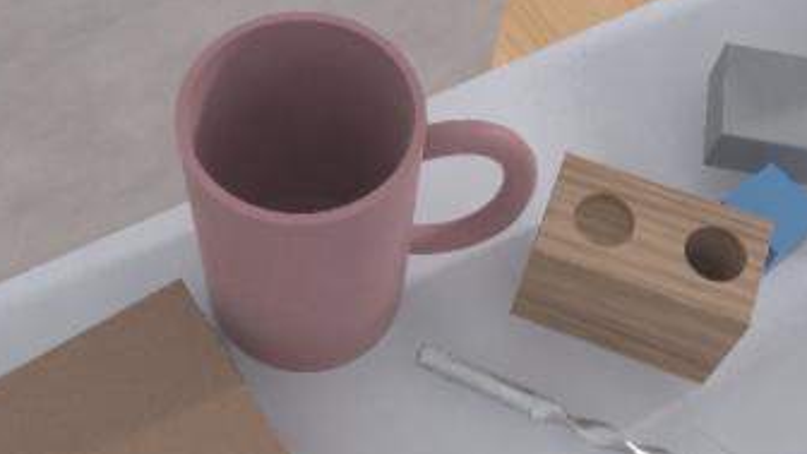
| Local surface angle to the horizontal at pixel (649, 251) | 0 deg |
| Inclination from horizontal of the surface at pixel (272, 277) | 90 deg |
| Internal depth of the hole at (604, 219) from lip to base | 0.6 cm |
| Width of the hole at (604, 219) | 1.8 cm |
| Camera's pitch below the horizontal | 63 deg |
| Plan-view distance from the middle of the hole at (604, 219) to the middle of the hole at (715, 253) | 3.4 cm |
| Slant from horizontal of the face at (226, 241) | 90 deg |
